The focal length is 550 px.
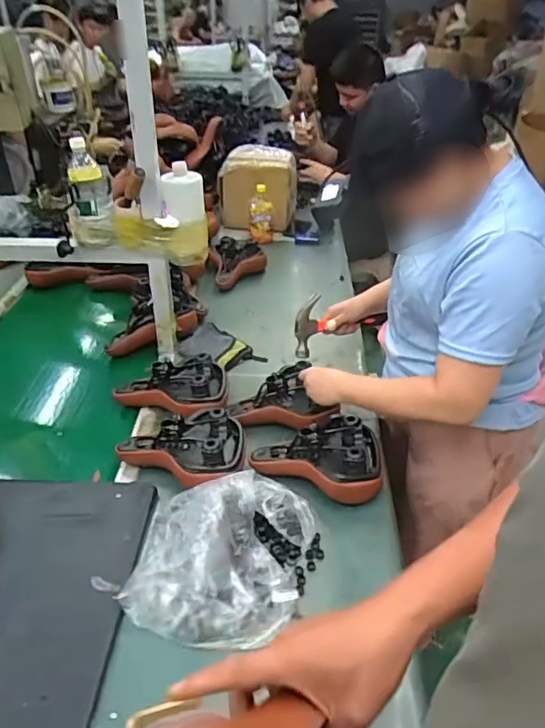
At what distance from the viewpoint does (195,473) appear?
3.260 feet

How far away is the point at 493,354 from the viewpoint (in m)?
0.826

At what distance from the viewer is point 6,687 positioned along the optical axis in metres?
0.739

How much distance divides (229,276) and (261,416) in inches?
26.44

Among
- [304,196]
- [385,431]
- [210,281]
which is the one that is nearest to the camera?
[385,431]

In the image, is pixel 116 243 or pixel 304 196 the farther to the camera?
pixel 304 196

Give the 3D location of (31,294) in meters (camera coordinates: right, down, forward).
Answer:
(-0.791, -0.228, 1.794)

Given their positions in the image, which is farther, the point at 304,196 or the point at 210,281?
the point at 304,196

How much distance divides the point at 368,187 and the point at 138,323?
2.604 feet

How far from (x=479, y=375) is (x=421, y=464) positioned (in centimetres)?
32.0

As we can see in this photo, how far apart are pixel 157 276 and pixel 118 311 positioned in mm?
573

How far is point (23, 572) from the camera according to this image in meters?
0.882

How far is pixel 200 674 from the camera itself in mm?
401

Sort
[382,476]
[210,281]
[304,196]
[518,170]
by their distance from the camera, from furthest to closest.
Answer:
[304,196] > [210,281] > [382,476] > [518,170]

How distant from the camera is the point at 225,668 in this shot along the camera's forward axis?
0.401 meters

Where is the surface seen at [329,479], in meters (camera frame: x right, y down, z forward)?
(0.104, 0.210, 0.998)

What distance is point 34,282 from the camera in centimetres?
174.2

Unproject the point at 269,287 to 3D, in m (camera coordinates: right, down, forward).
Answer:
(-0.008, -0.250, 1.782)

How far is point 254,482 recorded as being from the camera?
0.985 metres

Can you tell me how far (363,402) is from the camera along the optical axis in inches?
38.63

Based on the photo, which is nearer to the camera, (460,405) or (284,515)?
(460,405)

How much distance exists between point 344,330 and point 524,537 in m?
0.960

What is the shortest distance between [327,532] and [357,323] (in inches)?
19.05
